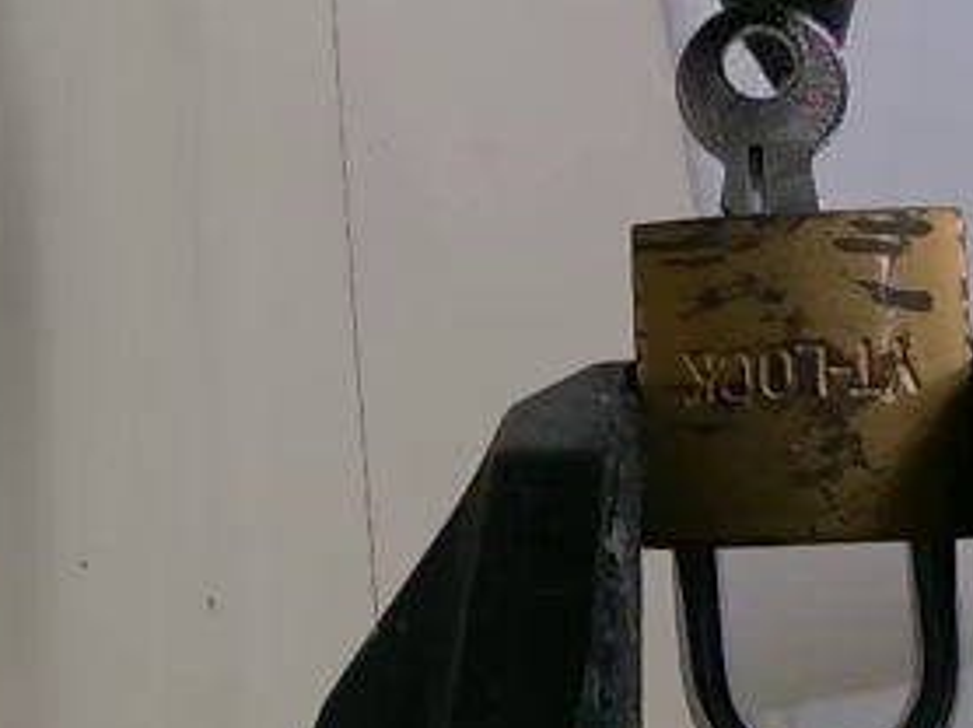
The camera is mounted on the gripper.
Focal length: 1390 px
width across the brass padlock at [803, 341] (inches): 1
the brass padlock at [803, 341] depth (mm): 97
